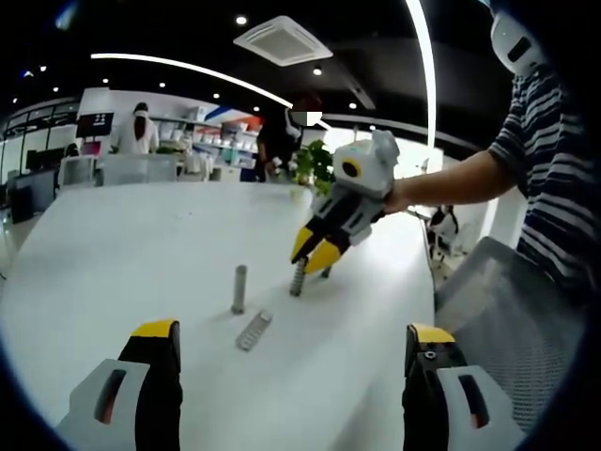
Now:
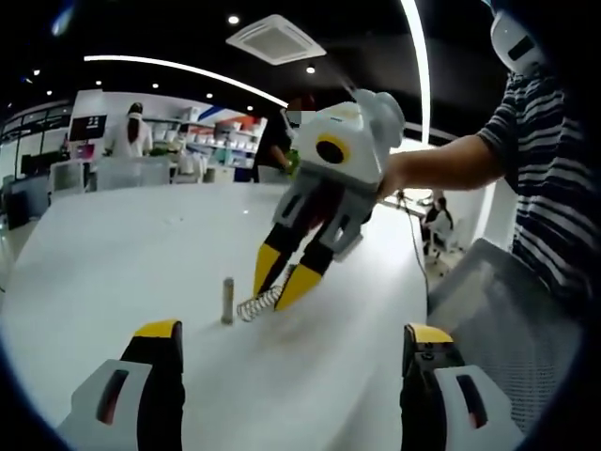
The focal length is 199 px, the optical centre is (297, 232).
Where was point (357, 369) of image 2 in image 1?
[365, 361]
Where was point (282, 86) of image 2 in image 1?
[288, 88]
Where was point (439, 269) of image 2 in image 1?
[443, 272]
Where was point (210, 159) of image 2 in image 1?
[217, 159]
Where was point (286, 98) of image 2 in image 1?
[292, 99]
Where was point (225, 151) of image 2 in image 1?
[232, 152]
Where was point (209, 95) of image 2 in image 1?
[216, 95]
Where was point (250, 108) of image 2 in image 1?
[256, 109]
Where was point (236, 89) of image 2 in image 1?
[242, 90]
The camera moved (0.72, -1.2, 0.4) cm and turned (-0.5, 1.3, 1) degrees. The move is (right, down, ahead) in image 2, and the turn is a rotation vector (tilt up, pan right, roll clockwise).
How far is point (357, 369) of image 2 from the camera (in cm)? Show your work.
Match in image 1: (365, 361)
Lens distortion: too large to triangulate
Estimated depth ≈ 16.8 cm
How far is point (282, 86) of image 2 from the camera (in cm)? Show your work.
Match in image 1: (288, 88)
Lens distortion: too large to triangulate
Estimated depth ≈ 365.3 cm
